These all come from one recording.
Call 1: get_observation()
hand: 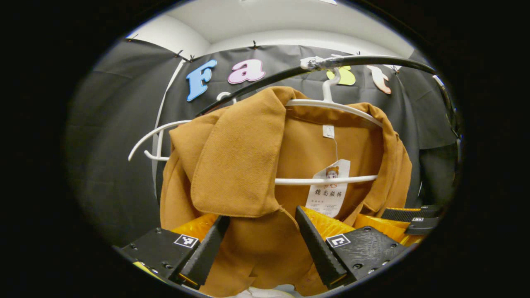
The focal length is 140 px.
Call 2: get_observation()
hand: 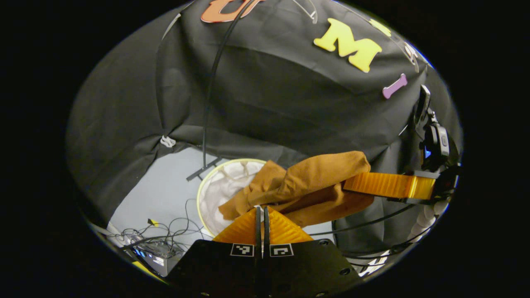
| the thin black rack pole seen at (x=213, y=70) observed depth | 334 millimeters |
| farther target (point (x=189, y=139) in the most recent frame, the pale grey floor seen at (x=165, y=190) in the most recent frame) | point (x=189, y=139) in the most recent frame |
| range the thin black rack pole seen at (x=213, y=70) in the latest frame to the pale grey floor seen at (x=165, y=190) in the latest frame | 794 millimeters |
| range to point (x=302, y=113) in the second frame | 685 millimeters |
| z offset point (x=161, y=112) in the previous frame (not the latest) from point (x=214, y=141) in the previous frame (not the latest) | 533 millimeters |
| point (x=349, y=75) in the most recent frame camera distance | 450 millimeters |
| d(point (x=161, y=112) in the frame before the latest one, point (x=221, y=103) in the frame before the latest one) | 679 millimeters |
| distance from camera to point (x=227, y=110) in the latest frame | 715 millimeters |
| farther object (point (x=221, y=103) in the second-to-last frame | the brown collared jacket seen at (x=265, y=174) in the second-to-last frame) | point (x=221, y=103) in the second-to-last frame |
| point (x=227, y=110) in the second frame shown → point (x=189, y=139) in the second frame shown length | 412 millimeters |
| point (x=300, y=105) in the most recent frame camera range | 650 millimeters |
